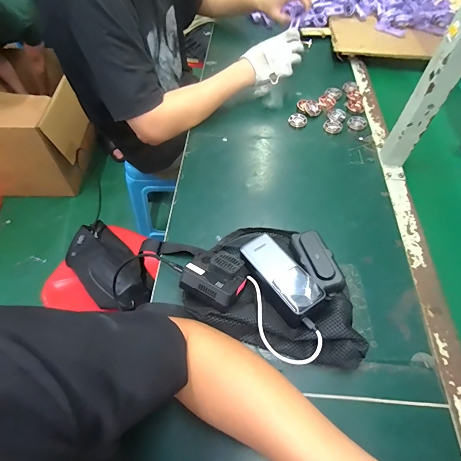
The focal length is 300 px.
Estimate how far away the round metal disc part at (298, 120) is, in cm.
68.4
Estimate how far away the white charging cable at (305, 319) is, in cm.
40.0
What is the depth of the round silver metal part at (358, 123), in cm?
68.1
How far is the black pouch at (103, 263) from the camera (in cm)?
76.3
